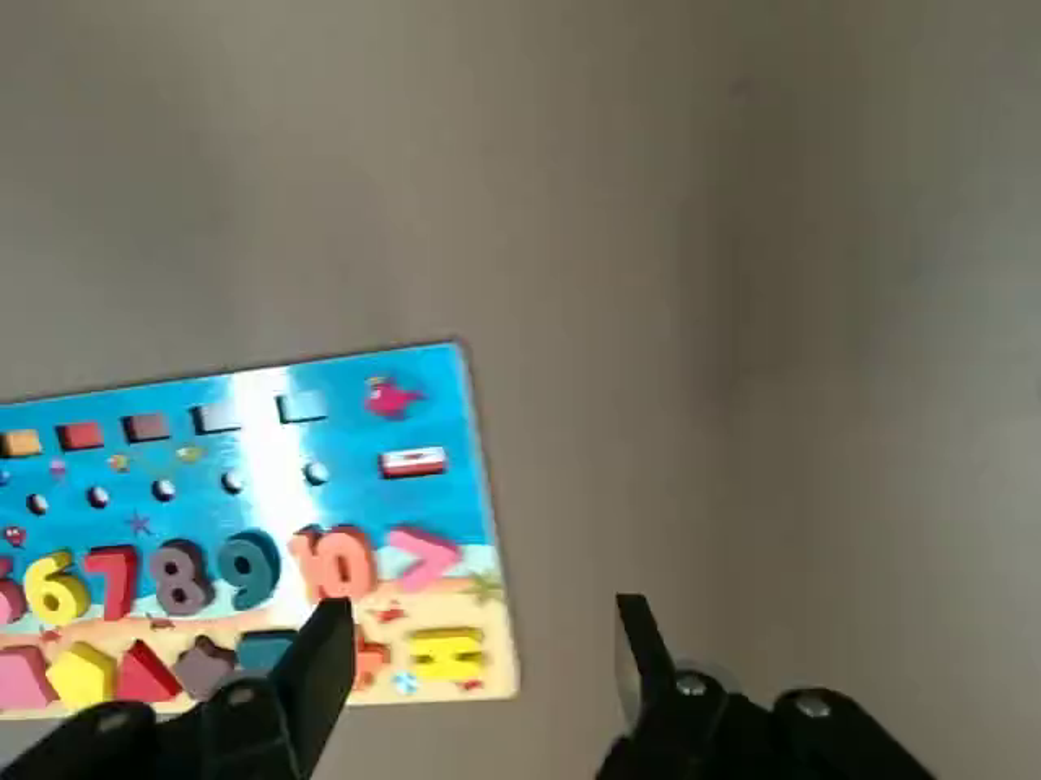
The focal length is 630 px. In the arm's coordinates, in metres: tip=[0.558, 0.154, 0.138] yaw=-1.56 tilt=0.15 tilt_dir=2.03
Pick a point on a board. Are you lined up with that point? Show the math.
Board: pixel (426, 382)
Going straight down, the gripper lands at: (546, 458)
Error right in the picture ≈ -0.054 m
Error up in the picture ≈ 0.035 m
Picture right, in the arm's axes = (cos(yaw), sin(yaw)) = (cos(-1.56), sin(-1.56)) = (0.011, -1.000)
Picture up, in the arm's axes = (-sin(yaw), cos(yaw)) = (1.000, 0.011)
Move = error right × picture right + error up × picture up = -0.054 × (0.011, -1.000) + 0.035 × (1.000, 0.011) = (0.034, 0.054) m
Goal = tip + move = (0.558, 0.154) + (0.034, 0.054) = (0.592, 0.208) m
Distance to move = √(0.034² + 0.054²) = 0.064 m
Lined up (within 0.02 m)? 0.064 ≥ 0.02, so no
